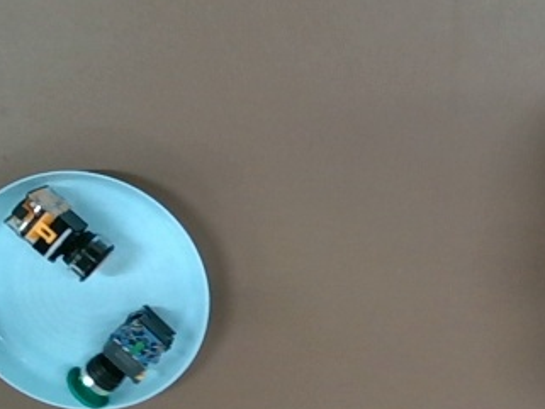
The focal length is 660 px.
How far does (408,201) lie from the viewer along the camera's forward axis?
18.85 inches

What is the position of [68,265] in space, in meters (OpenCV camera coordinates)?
(-0.140, 0.043, 0.465)

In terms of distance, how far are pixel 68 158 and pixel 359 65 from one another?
0.707 ft

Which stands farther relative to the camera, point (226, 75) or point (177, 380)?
point (177, 380)

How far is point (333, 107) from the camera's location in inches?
18.39

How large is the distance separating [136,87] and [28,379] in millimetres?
235

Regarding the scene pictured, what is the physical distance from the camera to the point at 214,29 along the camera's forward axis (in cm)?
46.0

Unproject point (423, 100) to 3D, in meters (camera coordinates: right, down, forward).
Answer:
(0.107, -0.073, 0.463)

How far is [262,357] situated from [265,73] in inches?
8.43

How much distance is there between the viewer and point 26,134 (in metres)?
0.481

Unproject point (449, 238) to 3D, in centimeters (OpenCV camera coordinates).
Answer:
(13.2, 2.5, 48.3)

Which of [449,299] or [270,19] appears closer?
[270,19]

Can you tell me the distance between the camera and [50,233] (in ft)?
1.504

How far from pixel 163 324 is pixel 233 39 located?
0.213 metres

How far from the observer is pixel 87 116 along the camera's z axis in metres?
0.476

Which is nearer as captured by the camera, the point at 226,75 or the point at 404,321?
the point at 226,75

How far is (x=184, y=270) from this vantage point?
49.2 centimetres

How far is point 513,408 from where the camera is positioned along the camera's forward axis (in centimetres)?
51.0

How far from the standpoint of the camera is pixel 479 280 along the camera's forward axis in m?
0.489

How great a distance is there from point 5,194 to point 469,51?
33.7 cm

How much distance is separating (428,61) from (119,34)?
0.212m
